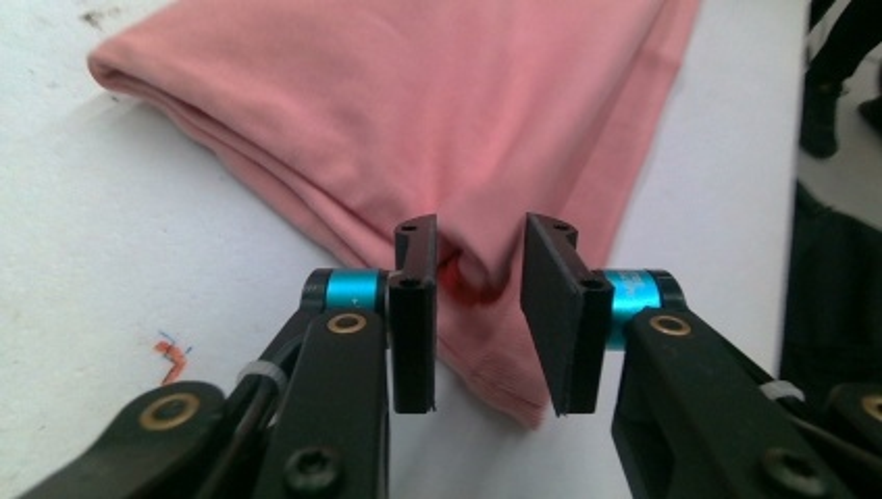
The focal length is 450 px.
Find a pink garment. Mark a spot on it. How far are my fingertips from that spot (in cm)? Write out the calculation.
Where the fingertips would meet: pixel (479, 279), depth ≈ 11.4 cm
Pink garment: pixel (387, 111), depth ≈ 14.3 cm
Ahead = object depth - fingertip depth = 14.3 - 11.4 = 2.9 cm
Right of the fingertips ≈ -2.7 cm
Down from the fingertips ≈ -5.1 cm
Total distance = √(ahead² + right² + down²) = √(2.9² + (-2.7)² + (-5.1)²) = 6.5 cm
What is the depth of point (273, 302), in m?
0.12
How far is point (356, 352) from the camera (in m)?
0.06
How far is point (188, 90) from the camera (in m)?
0.12
